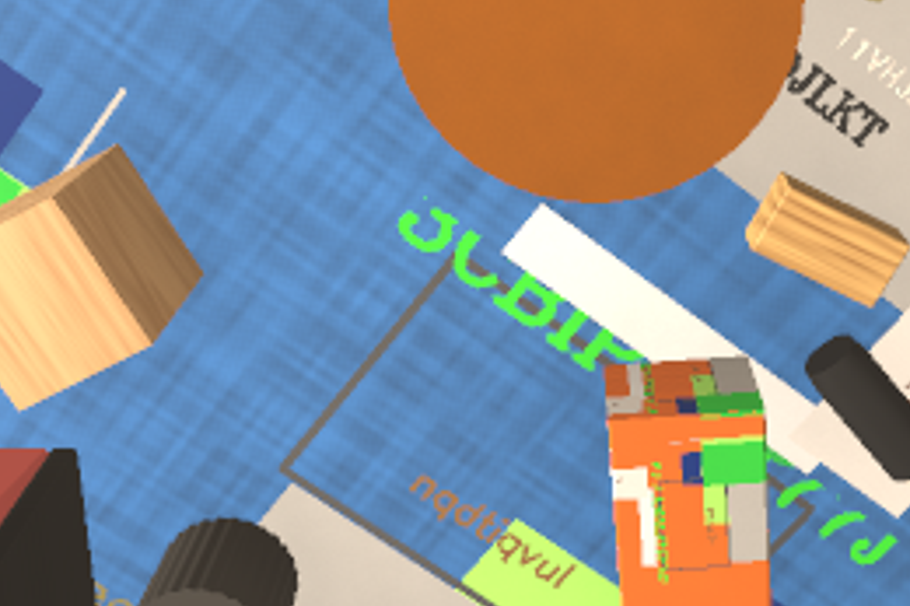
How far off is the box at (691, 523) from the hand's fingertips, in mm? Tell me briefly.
That's about 214 mm.
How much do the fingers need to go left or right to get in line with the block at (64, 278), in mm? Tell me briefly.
It's 114 mm to the left.
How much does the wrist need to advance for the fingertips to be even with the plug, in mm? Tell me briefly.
Close to 190 mm.
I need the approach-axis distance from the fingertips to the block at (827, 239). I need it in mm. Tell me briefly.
Around 192 mm forward.
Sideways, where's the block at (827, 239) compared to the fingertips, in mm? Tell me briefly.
It's 64 mm to the right.
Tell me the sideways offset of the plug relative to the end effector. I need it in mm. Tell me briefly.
Maybe 81 mm to the right.
